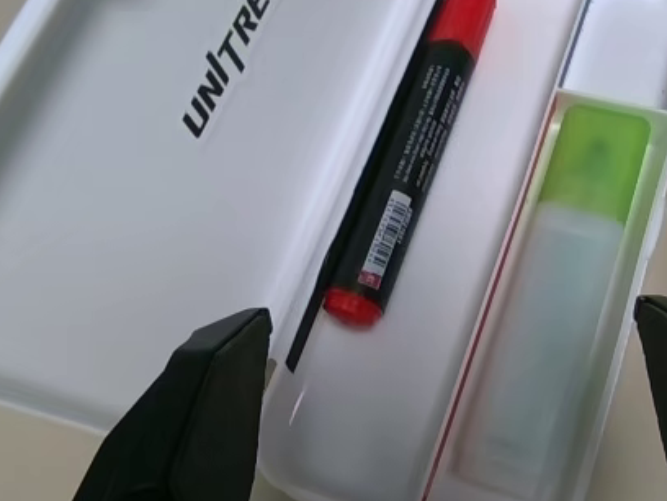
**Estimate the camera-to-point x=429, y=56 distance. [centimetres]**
20.4

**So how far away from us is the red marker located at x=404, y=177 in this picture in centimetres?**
18.8

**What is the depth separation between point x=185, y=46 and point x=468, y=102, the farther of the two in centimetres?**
4.6

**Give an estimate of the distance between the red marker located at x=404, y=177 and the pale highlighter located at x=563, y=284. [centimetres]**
5.4

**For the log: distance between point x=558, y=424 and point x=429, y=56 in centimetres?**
11.8

